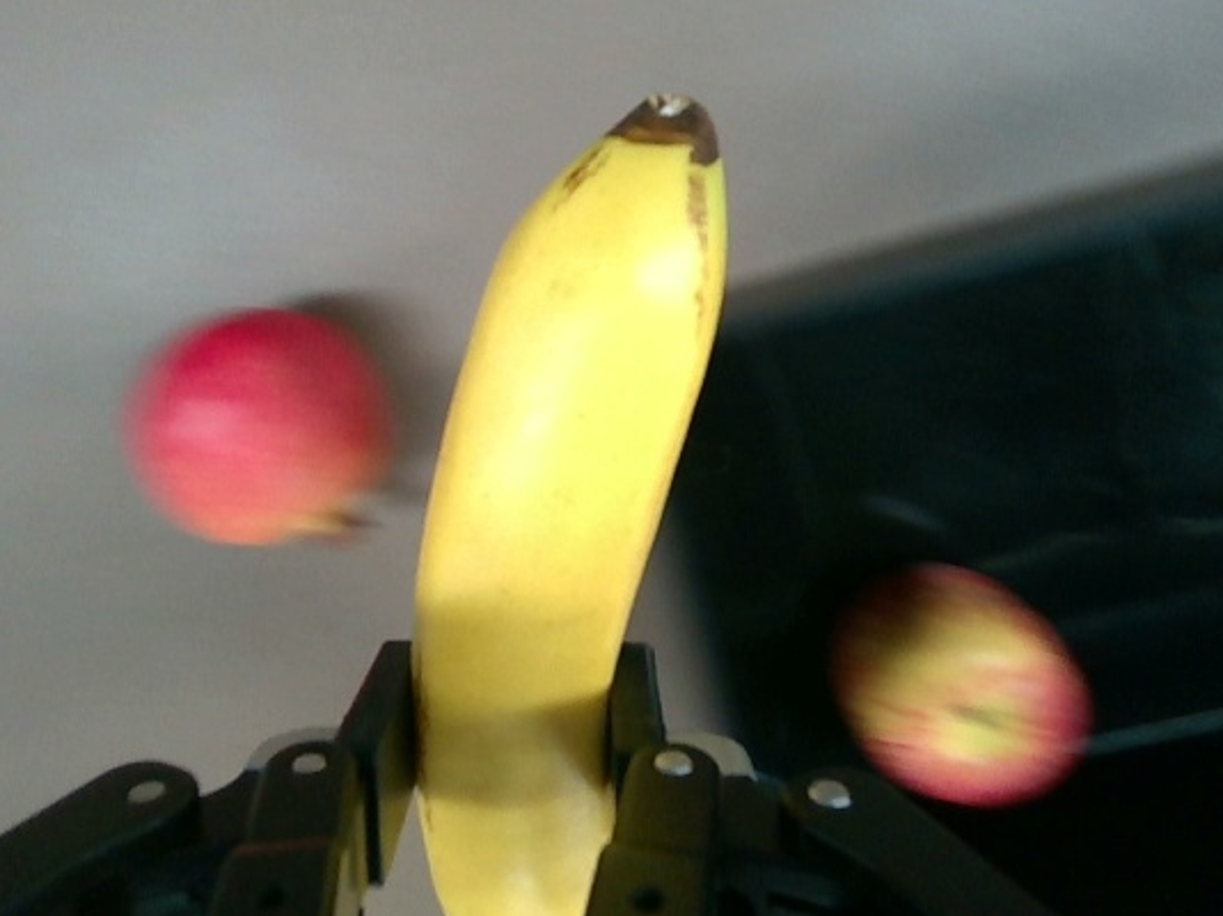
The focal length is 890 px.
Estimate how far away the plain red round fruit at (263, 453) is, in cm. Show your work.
Real size ≈ 7.6 cm
Edges: (248, 310), (274, 544)
Size in pixels = √((274 − 248)² + (544 − 310)²) = 235 px
Depth = focal length × real size / size in pixels = 890 × 7.6 / 235 = 28.8 cm
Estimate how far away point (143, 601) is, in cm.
36.4
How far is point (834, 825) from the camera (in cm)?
10.4
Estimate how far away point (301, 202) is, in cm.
32.0
